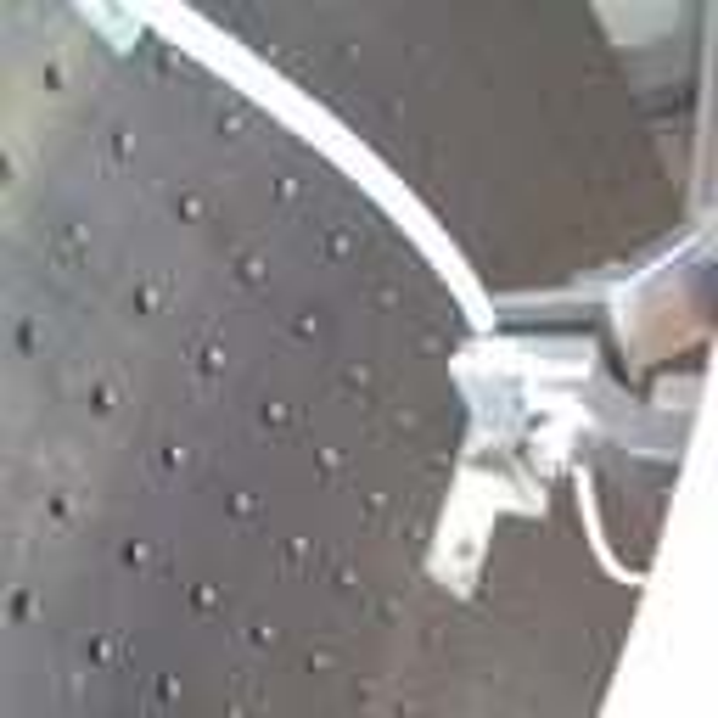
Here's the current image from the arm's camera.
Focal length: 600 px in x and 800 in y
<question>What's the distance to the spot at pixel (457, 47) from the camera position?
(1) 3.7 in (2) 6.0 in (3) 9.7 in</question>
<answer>3</answer>
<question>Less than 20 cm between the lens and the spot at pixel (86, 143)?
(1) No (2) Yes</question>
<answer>2</answer>
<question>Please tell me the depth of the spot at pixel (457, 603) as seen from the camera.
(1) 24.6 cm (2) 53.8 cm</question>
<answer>1</answer>
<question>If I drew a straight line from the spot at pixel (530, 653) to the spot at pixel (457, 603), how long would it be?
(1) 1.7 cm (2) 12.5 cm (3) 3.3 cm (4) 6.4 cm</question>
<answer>4</answer>
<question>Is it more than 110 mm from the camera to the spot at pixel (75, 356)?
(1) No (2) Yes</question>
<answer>2</answer>
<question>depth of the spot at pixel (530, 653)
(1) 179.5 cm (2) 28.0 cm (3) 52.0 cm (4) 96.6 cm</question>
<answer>2</answer>
